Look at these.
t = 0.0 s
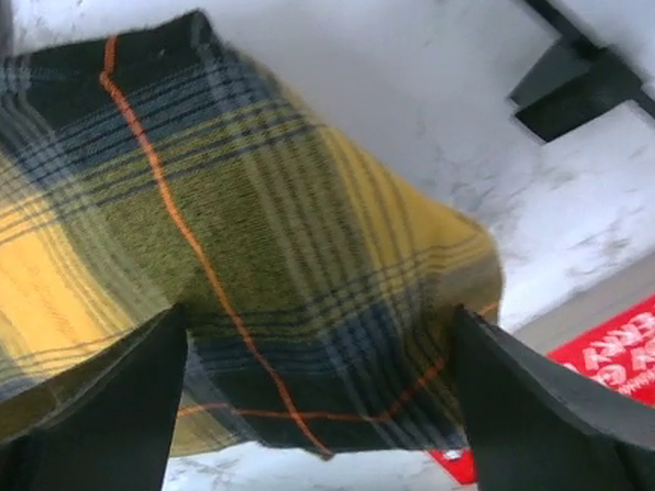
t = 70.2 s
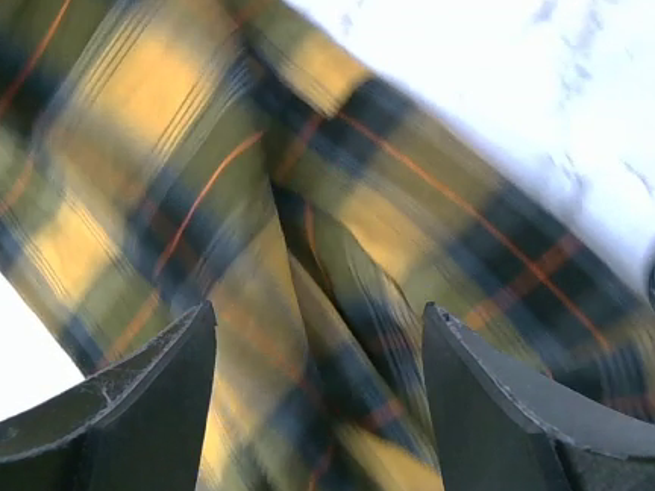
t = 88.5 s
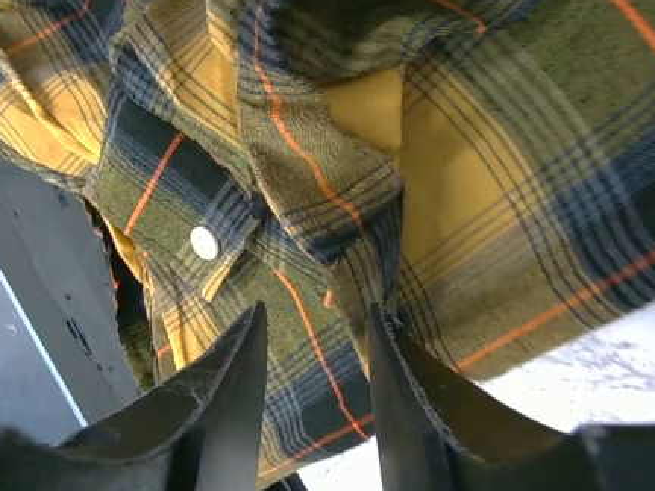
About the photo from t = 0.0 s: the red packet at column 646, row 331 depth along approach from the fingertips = 3 centimetres
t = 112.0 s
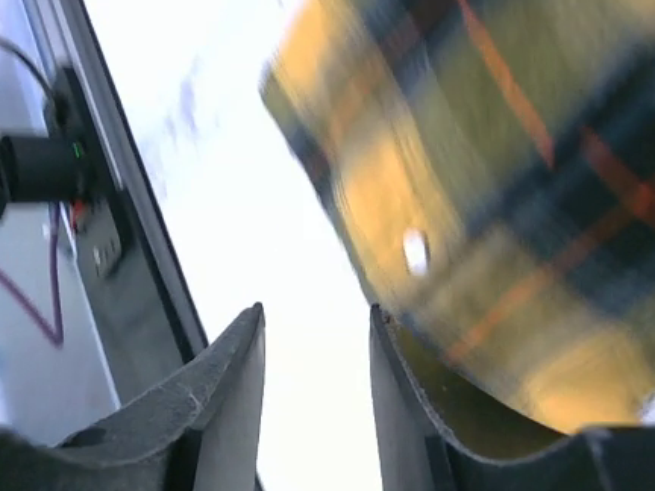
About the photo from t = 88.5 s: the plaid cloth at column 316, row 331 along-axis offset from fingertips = 3 centimetres
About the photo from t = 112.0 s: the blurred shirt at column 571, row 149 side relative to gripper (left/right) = right
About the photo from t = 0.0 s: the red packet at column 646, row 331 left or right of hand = right
